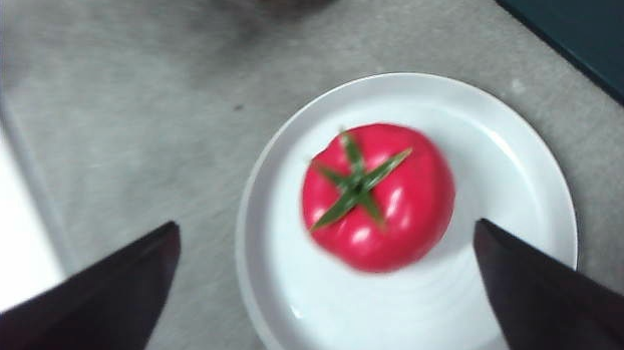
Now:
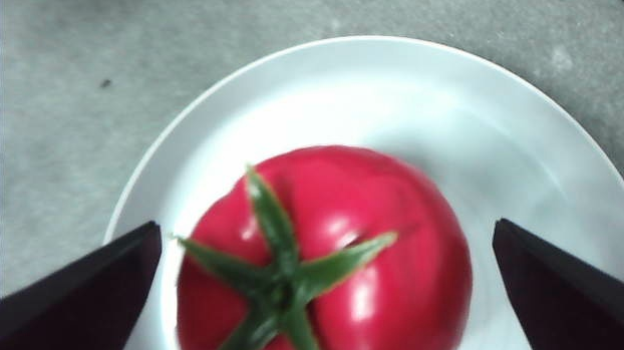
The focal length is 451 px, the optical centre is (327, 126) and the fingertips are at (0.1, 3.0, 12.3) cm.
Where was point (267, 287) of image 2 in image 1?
[352, 181]
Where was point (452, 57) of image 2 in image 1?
[449, 84]
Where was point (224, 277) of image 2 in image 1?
[330, 180]
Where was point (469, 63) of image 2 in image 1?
[459, 87]
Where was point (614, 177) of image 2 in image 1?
[544, 150]
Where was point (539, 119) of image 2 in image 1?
[500, 119]
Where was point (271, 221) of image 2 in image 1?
[352, 154]
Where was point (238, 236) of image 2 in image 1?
[336, 161]
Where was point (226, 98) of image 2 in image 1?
[316, 110]
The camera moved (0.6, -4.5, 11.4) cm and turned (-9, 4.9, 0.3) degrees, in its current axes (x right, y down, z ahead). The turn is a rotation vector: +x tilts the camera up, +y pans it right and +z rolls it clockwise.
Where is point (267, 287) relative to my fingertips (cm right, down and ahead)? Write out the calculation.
Match in image 1: (352, 181)
Lens distortion: small
With the camera's turn undone = (352, 181) rotated by (9, -4.9, -0.3) degrees = (313, 110)
Disparity in y = 110 - 287 = -177 px
Pixels from centre = 110 - 126 = -16 px
Depth = (focal length * move down - pixels from centre * move ahead) / disparity = (451 * (-4.5) - (-16) * 11.4) / (-177) = (-2029.5 - (-182.4)) / (-177) = -1847.1 / (-177) = 10.4 cm
Right of the camera = (x - centre x) * depth / focal length = (267 - 327) * 10.4 / 451 = -1.4 cm
Down from the camera = (y - centre y) * depth / focal length = (287 - 126) * 10.4 / 451 = 3.7 cm
From the fingertips = (right, down, depth) - fingertips = (-1.4, 3.7, 10.4) - (0.1, 3.0, 12.3) = (-1.5, 0.7, -1.9) cm
Would the fingertips close on that exact spot? yes
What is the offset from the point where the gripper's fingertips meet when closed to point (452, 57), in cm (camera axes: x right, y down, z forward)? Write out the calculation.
Match in image 1: (449, 84)
Lens distortion: small
With the camera's turn undone = (449, 84) rotated by (9, -4.9, -0.3) degrees = (411, 12)
Disparity in y = 12 - 57 = -45 px
Pixels from centre = 12 - 126 = -114 px
Depth = (focal length * move down - pixels from centre * move ahead) / disparity = (451 * (-4.5) - (-114) * 11.4) / (-45) = (-2029.5 - (-1299.6)) / (-45) = -729.9 / (-45) = 16.2 cm
Right of the camera = (x - centre x) * depth / focal length = (452 - 327) * 16.2 / 451 = 4.5 cm
Down from the camera = (y - centre y) * depth / focal length = (57 - 126) * 16.2 / 451 = -2.5 cm
From the fingertips = (right, down, depth) - fingertips = (4.5, -2.5, 16.2) - (0.1, 3.0, 12.3) = (4.4, -5.5, 3.9) cm
Would the fingertips close on that exact spot? no
